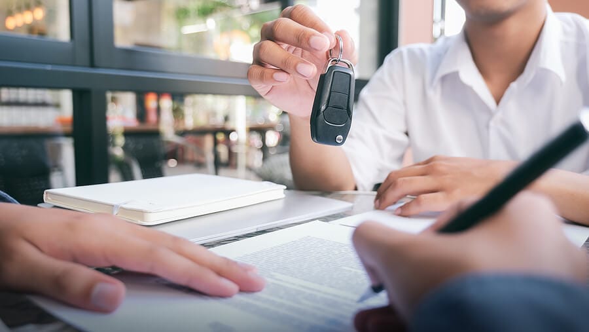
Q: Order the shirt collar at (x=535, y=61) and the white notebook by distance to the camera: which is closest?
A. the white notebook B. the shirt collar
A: A
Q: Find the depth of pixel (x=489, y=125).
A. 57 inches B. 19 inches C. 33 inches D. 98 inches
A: C
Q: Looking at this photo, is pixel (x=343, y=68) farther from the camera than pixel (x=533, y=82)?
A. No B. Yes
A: A
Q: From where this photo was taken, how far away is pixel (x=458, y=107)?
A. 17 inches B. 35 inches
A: B
